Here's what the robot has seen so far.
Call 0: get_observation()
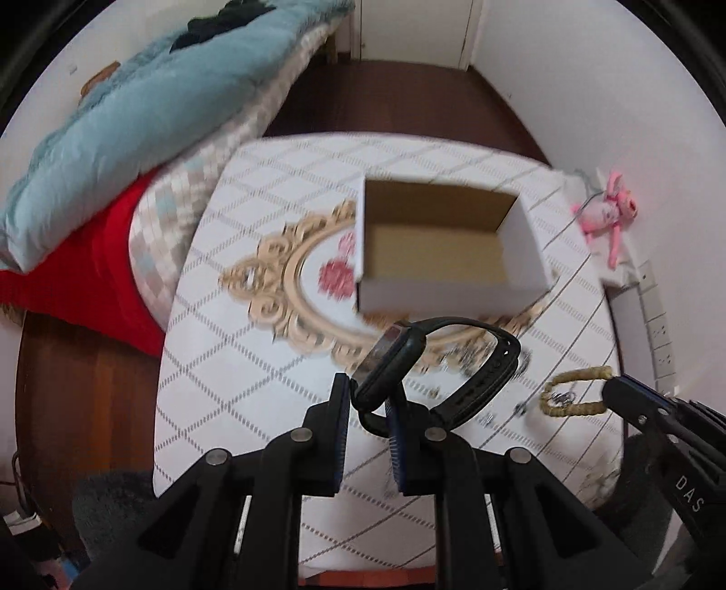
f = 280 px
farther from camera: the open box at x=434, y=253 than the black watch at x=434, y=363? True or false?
true
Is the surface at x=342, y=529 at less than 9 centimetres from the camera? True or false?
false
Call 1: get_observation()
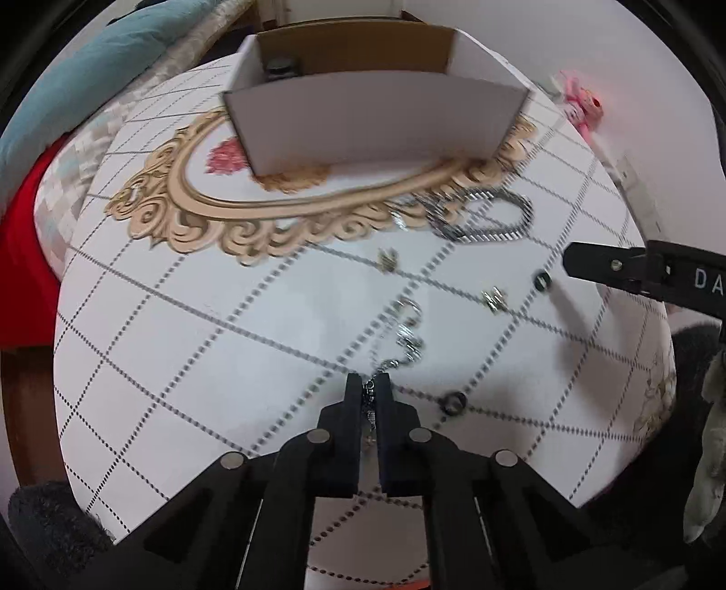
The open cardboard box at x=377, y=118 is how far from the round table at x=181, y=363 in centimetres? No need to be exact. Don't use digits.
eighteen centimetres
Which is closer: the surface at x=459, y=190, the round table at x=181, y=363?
the round table at x=181, y=363
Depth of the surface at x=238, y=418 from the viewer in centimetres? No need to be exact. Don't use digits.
twelve centimetres
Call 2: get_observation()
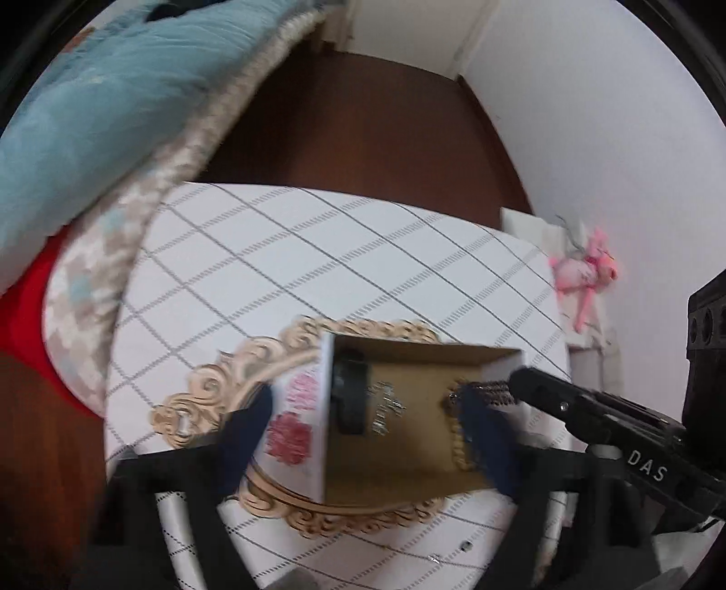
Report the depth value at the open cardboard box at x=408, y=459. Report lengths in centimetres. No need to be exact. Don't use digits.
twenty-three centimetres
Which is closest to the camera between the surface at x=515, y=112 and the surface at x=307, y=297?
the surface at x=307, y=297
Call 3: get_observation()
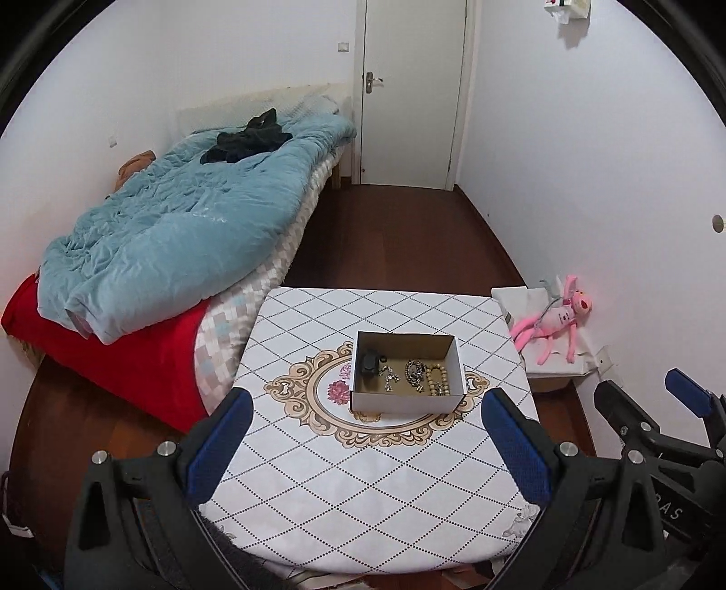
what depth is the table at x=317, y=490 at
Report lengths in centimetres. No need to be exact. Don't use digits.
thirty-four centimetres
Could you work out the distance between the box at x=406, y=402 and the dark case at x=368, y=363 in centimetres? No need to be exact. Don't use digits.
nine centimetres
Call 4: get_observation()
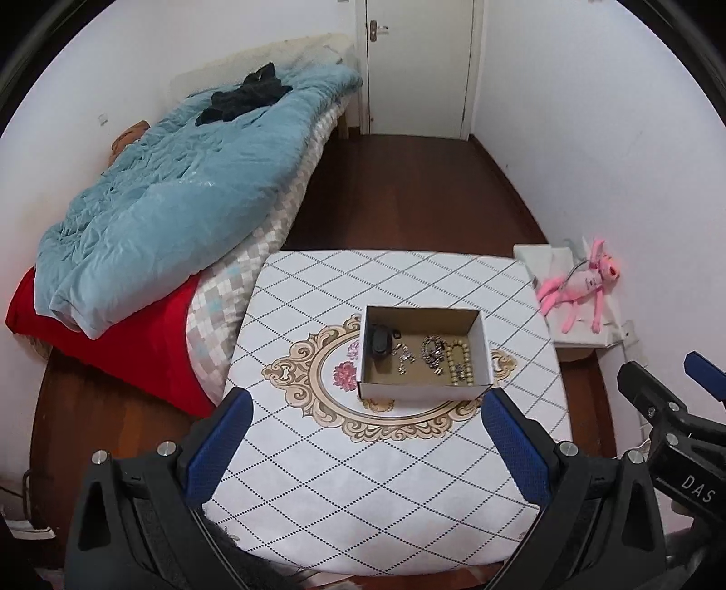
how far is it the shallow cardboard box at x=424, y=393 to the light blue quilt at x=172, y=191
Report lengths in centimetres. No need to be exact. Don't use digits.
sixty-one centimetres
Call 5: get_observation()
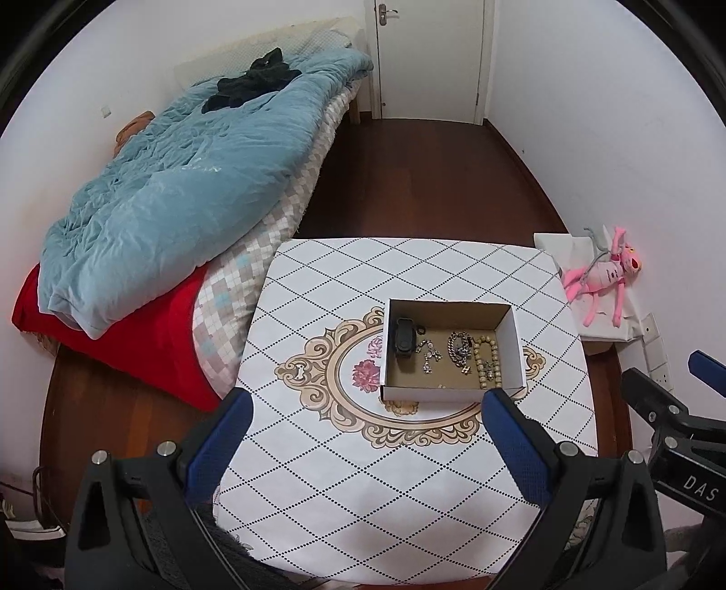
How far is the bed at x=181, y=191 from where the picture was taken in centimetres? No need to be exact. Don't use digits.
forty centimetres
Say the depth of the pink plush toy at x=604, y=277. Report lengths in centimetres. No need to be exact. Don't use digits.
sixty-six centimetres
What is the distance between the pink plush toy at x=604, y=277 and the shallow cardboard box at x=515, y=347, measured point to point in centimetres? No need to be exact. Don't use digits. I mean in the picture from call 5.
sixty-nine centimetres
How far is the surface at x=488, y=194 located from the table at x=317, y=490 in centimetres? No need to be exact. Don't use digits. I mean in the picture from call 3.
one hundred ninety-four centimetres
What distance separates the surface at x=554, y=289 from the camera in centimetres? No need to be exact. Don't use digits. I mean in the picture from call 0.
twenty-nine centimetres
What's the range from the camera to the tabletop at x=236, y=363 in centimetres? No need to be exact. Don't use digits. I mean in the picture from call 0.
twenty-five centimetres
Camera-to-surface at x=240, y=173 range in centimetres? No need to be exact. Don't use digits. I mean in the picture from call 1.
sixteen centimetres
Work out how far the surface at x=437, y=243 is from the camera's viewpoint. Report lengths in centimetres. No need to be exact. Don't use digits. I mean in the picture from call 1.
fifteen centimetres
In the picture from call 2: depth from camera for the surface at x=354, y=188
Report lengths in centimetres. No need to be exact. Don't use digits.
ninety centimetres
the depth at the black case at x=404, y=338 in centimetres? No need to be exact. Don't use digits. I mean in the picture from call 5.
thirty-five centimetres
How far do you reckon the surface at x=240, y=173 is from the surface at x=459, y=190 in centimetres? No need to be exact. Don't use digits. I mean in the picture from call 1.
fifteen centimetres
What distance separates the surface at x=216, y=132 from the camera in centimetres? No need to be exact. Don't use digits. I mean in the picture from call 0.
thirty-seven centimetres
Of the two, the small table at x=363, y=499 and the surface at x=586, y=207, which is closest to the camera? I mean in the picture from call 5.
the small table at x=363, y=499
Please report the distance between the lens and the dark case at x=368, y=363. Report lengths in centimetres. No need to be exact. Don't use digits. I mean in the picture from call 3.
forty-four centimetres
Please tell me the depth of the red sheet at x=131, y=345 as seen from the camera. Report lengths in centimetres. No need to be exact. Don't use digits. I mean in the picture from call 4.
forty-three centimetres
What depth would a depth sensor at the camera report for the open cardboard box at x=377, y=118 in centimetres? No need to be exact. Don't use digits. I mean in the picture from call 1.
thirteen centimetres
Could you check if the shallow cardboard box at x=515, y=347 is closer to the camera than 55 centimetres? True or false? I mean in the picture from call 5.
true
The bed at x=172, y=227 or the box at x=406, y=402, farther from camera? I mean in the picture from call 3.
the bed
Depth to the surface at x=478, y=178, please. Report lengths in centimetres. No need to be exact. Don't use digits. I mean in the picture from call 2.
one hundred ten centimetres
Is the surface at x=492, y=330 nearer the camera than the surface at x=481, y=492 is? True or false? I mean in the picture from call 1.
false
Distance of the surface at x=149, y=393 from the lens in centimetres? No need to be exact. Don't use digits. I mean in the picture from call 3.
fifty-two centimetres
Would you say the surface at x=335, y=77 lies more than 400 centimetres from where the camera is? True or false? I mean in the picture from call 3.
false
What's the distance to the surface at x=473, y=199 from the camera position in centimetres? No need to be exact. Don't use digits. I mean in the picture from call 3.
one hundred ninety-six centimetres
